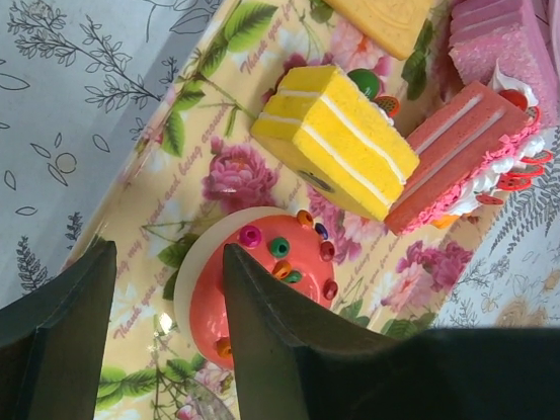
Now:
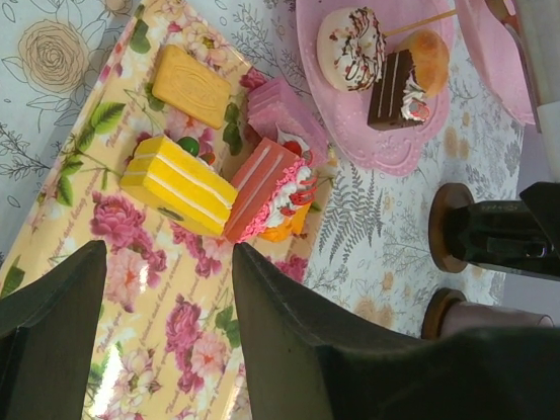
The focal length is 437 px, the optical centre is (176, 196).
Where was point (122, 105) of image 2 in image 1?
[272, 9]
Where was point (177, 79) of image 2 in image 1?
out of view
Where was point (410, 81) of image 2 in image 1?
out of view
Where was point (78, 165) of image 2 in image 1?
[197, 97]
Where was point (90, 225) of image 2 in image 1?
[203, 185]
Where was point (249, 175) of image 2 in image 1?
[437, 136]
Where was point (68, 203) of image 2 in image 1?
[176, 152]
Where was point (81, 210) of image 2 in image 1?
[193, 162]
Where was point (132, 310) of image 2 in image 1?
hidden
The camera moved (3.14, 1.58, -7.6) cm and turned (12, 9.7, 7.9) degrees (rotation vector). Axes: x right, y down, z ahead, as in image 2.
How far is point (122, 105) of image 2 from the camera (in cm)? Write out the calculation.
Match in image 1: (272, 9)
Lens distortion: small
With the camera's turn undone = (272, 9) rotated by (-12, -9.7, -7.9) degrees = (175, 106)
Shift in x = 175 - 122 = 53 px
Pixels from centre = 175 - 176 = -1 px
Depth = (focal length · move right - pixels from centre · move ahead) / shift = (437 · 3.14 - (-1) · (-7.6)) / 53 = (1372.18 - 7.6) / 53 = 1364.58 / 53 = 25.7 cm
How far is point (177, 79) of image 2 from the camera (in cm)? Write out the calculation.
Match in image 1: out of view, so can't triangulate
Depth by eye ≈ 26.9 cm
